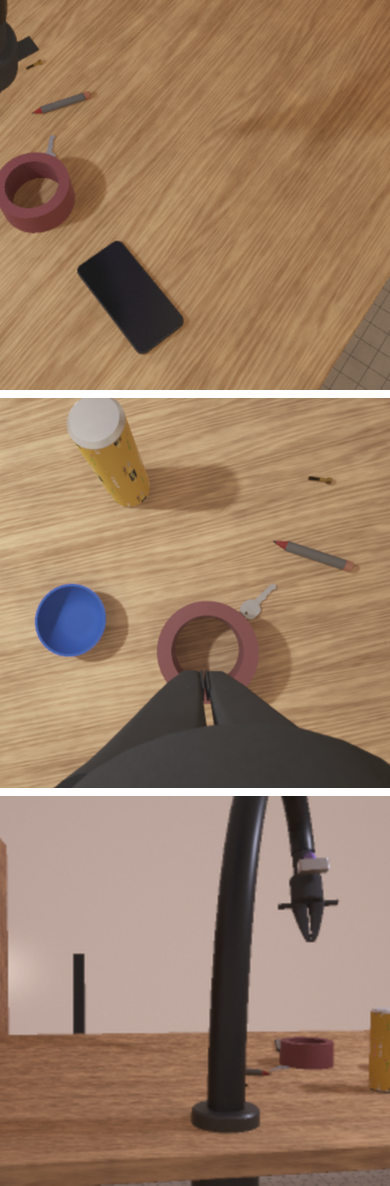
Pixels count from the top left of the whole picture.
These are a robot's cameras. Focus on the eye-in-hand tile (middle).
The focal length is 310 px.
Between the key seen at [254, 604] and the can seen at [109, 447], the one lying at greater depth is the key.
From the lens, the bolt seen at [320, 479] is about 38.8 centimeters away.
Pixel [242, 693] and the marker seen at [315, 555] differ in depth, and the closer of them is pixel [242, 693].
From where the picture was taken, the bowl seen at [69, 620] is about 37.8 centimeters away.
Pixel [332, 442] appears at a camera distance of 40.1 centimeters.
